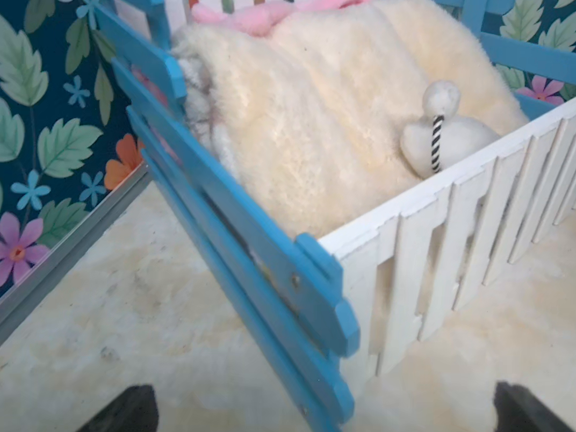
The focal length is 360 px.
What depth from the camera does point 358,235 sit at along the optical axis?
0.387 ft

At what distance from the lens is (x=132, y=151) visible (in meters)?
0.435

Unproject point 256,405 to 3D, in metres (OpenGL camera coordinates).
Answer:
(-0.014, -0.089, -0.189)

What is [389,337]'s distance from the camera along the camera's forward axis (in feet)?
0.562

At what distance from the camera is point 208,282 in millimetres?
257

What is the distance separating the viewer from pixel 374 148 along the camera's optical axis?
0.667 ft

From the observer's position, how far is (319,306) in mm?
106

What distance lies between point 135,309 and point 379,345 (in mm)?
158

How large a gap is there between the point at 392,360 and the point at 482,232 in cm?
7.8

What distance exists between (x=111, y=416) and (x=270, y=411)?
4.34 inches

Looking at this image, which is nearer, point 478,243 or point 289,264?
point 289,264

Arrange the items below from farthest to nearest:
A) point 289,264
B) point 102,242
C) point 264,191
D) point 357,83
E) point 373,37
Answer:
1. point 102,242
2. point 373,37
3. point 357,83
4. point 264,191
5. point 289,264

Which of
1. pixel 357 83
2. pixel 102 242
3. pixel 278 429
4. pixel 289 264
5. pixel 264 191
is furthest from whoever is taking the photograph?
pixel 102 242

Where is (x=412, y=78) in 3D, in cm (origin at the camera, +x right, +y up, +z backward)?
(9.0, 9.3, -24.7)

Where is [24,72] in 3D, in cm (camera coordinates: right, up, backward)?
(-21.4, 11.2, -32.2)

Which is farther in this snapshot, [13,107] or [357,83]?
[13,107]

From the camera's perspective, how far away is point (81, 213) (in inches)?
15.14

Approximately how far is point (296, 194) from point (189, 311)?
0.400ft

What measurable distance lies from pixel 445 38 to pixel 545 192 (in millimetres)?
147

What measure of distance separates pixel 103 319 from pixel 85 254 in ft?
0.236

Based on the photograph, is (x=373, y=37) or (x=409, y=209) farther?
(x=373, y=37)

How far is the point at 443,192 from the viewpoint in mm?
133

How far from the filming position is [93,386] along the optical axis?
0.210 metres
